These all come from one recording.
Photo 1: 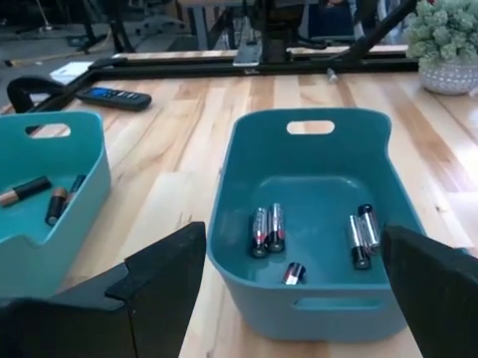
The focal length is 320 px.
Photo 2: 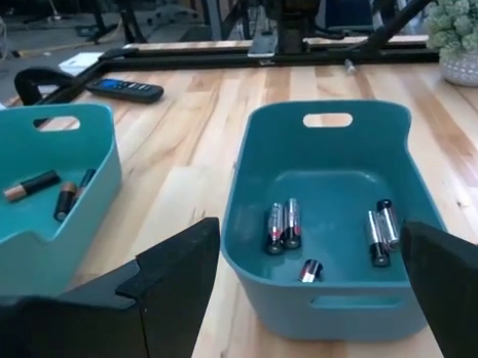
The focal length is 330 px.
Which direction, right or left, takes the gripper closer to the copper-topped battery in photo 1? left
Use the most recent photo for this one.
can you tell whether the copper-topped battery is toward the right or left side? left
